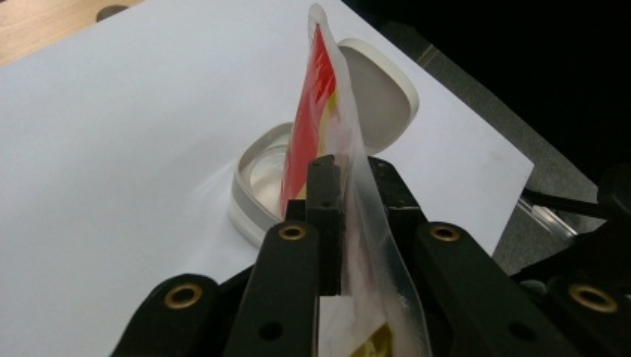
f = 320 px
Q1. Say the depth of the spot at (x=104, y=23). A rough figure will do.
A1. 35 cm

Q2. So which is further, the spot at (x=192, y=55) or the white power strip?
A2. The camera can't see the white power strip from here.

